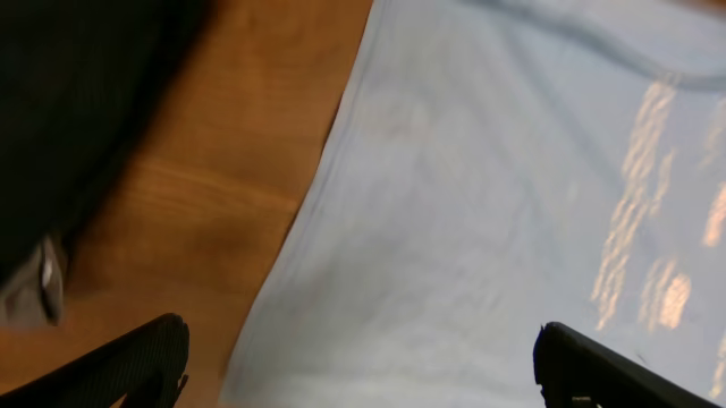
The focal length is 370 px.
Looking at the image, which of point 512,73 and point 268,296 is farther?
point 512,73

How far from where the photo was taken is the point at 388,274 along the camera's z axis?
0.914ft

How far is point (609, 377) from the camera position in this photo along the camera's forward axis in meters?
0.07

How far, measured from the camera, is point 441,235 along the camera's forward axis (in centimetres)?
28.5

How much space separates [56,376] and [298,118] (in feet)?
0.76

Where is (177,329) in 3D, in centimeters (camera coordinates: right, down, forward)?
(-4.7, 3.1, 9.2)

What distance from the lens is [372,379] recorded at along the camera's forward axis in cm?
27.6

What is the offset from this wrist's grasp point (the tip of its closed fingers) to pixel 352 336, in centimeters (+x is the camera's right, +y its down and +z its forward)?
(-0.8, 6.4, 17.9)

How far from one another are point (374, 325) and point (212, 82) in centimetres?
21.5

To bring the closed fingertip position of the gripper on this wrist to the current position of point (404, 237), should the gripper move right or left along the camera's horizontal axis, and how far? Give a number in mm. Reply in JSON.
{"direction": "right", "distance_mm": 31}

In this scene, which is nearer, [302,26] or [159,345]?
[159,345]

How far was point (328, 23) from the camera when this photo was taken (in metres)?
0.28

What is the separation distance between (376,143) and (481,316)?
15.8 centimetres

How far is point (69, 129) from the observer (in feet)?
0.54

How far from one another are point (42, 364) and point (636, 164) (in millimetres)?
473

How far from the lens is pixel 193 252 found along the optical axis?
261 millimetres

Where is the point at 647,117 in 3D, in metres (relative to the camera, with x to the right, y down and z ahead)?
(0.240, -0.074, 0.310)

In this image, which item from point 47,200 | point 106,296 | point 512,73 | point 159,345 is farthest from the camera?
point 512,73

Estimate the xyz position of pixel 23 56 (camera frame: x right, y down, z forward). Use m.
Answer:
(-0.142, -0.062, 0.152)

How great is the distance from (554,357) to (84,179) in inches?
8.50

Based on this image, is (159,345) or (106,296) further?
(106,296)

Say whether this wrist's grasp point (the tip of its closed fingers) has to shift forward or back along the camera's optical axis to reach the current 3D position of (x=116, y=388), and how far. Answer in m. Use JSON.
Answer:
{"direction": "back", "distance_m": 0.026}

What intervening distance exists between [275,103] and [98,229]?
0.495 ft

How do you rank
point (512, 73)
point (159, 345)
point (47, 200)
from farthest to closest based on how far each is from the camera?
1. point (512, 73)
2. point (47, 200)
3. point (159, 345)

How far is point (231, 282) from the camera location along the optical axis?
264 millimetres

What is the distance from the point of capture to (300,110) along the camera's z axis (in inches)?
10.75

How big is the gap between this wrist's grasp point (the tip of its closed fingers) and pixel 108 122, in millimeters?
161
